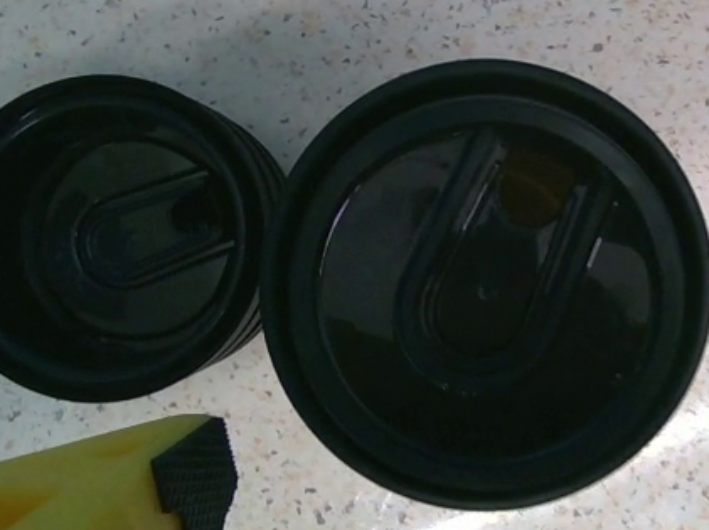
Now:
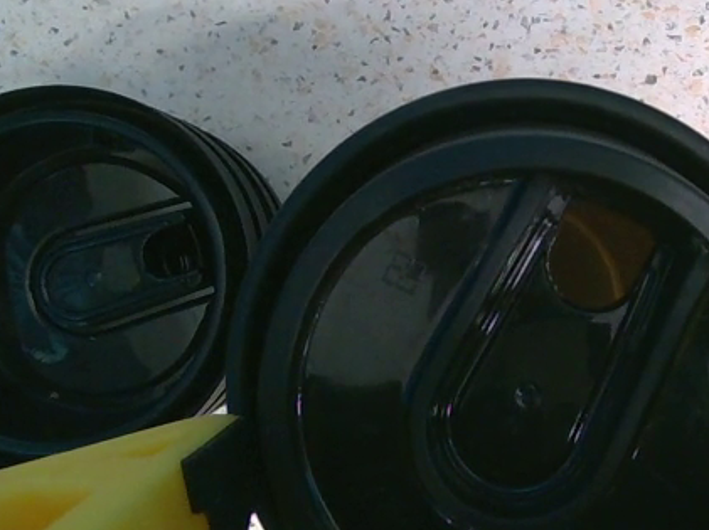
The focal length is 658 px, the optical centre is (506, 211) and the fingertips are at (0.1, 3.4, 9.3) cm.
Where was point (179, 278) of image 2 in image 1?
[203, 233]
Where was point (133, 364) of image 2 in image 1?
[168, 309]
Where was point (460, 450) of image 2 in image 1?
[439, 333]
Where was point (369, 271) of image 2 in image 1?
[365, 205]
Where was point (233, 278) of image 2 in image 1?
[250, 228]
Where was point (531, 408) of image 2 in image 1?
[490, 299]
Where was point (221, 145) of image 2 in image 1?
[230, 122]
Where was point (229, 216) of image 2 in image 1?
[244, 177]
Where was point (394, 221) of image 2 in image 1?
[381, 168]
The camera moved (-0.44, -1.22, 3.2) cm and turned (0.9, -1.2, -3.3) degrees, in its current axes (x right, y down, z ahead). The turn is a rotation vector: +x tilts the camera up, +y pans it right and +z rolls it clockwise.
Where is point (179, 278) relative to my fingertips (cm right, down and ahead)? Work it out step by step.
Match in image 1: (203, 233)
Lens distortion: small
Corrected for the turn = (203, 233) rotated by (-0.9, 1.2, 3.3) degrees = (218, 226)
Parallax in y = 226 − 278 = -52 px
Pixels from centre = 226 − 211 = 15 px
Depth = (focal length × move down − pixels from centre × move ahead) ÷ parallax = (658 × (-1.22) − 15 × 3.2) ÷ (-52) = (-802.76 − 48) ÷ (-52) = -850.76 ÷ (-52) = 16.4 cm
Right of the camera = (x − centre x) × depth ÷ focal length = (179 − 506) × 16.4 ÷ 658 = -8.2 cm
Down from the camera = (y − centre y) × depth ÷ focal length = (278 − 211) × 16.4 ÷ 658 = 1.7 cm
From the fingertips = (right, down, depth) − fingertips = (-8.2, 1.7, 16.4) − (0.1, 3.4, 9.3) = (-8.3, -1.7, 7.1) cm
Between the fingers? no
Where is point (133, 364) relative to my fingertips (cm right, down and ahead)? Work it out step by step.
Match in image 1: (168, 309)
Lens distortion: small
Corrected for the turn = (168, 309) rotated by (-0.9, 1.2, 3.3) degrees = (179, 299)
Parallax in y = 299 − 364 = -65 px
Pixels from centre = 299 − 211 = 88 px
Depth = (focal length × move down − pixels from centre × move ahead) ÷ parallax = (658 × (-1.22) − 88 × 3.2) ÷ (-65) = (-802.76 − 281.6) ÷ (-65) = -1084.36 ÷ (-65) = 16.7 cm
Right of the camera = (x − centre x) × depth ÷ focal length = (133 − 506) × 16.7 ÷ 658 = -9.5 cm
Down from the camera = (y − centre y) × depth ÷ focal length = (364 − 211) × 16.7 ÷ 658 = 3.9 cm
From the fingertips = (right, down, depth) − fingertips = (-9.5, 3.9, 16.7) − (0.1, 3.4, 9.3) = (-9.6, 0.5, 7.4) cm
Between the fingers? no
